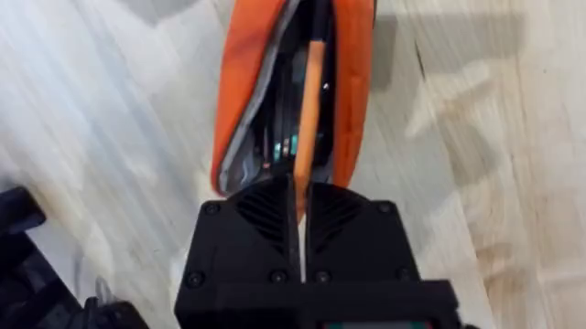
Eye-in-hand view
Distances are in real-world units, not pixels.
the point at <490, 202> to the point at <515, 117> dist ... 0.076 metres
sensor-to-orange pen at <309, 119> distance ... 0.191 metres
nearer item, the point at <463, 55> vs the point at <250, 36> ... The point at <250, 36>
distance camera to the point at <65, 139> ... 0.327 metres
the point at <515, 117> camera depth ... 0.266 metres
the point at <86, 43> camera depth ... 0.290 metres
